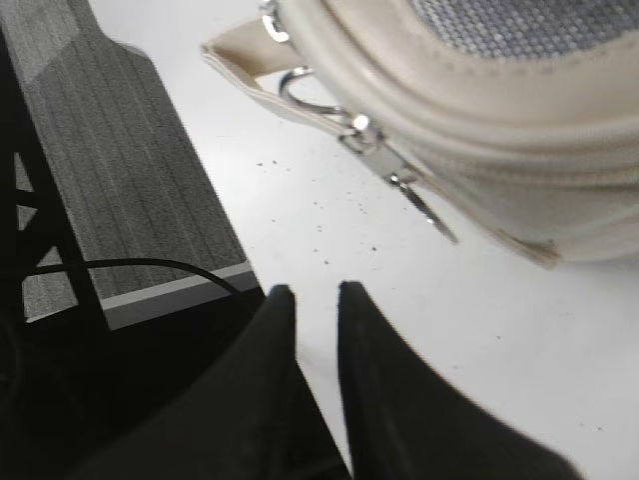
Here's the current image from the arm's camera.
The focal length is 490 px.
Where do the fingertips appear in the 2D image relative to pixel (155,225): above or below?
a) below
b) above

a

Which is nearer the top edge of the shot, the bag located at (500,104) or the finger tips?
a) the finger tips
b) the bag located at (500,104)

b

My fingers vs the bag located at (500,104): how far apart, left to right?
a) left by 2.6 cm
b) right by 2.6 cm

b

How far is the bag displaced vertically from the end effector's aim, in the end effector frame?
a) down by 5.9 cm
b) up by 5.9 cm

b

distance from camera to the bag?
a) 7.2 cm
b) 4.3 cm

a

